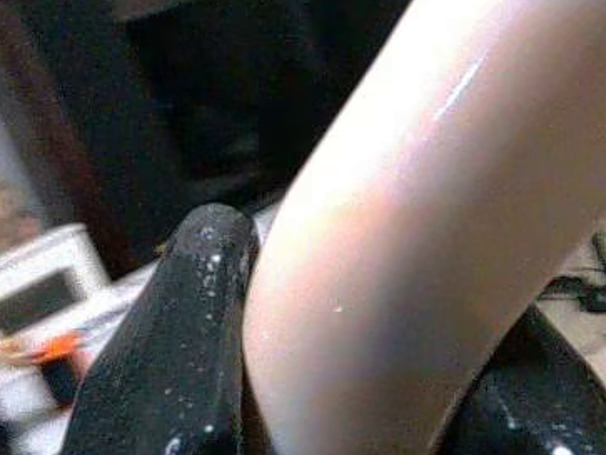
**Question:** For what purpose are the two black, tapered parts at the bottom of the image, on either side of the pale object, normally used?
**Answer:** They are normally used to grasp and hold objects.

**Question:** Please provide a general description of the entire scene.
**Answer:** A close view shows a smooth, glossy, pale object passing between two black gripper fingers with a speckled, shiny surface. The blurred background contains a dark area at the top, and on the left there is a white item with a dark rectangular panel near a small patch of bright orange.

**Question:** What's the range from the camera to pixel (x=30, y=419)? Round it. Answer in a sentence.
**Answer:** From the lens, pixel (x=30, y=419) is about 34 inches away.

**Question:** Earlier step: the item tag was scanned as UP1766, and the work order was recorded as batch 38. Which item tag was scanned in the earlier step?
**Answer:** The item tag scanned in the earlier step was UP1766.

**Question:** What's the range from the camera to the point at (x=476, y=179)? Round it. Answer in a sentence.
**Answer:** The distance between the camera and the point at (x=476, y=179) comes out to 2 inches.

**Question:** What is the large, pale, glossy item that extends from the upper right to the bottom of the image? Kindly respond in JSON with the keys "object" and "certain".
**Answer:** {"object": "smooth, curved, cream-white object, possibly a handle", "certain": false}

